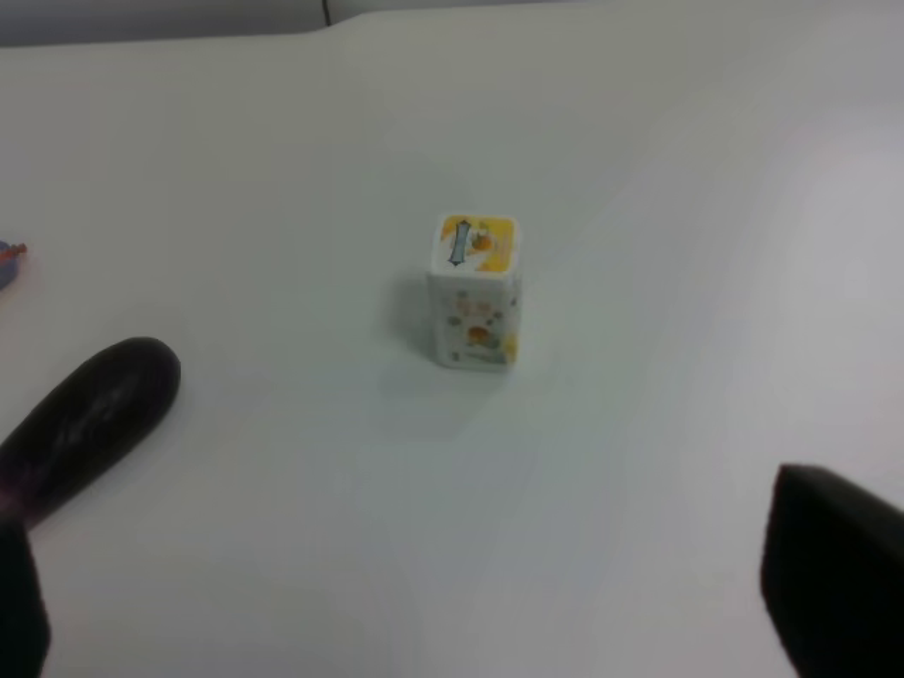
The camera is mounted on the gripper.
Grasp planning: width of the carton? Somewhere near 4.1 cm.
